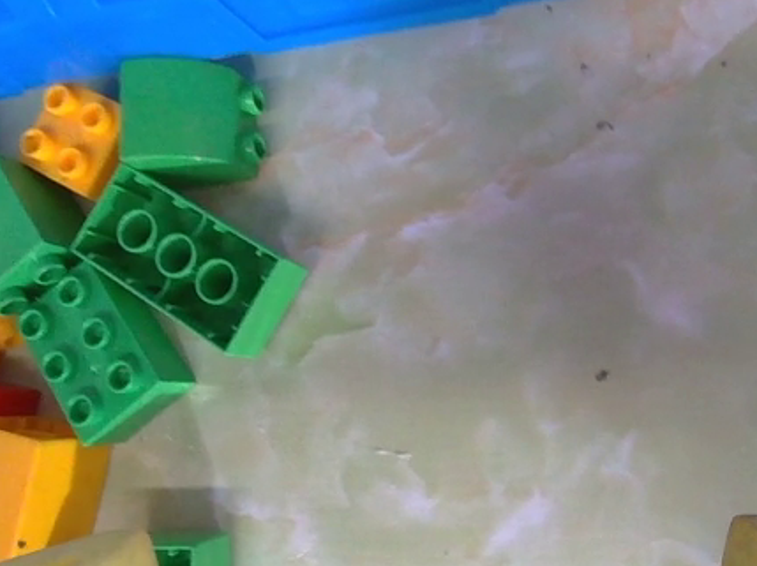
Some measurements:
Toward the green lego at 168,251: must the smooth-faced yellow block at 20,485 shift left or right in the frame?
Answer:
right
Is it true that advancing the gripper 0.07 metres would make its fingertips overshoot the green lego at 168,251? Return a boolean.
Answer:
false
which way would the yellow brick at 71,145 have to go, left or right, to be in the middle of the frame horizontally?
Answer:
right
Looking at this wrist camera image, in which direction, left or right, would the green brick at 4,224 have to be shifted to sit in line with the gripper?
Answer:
right
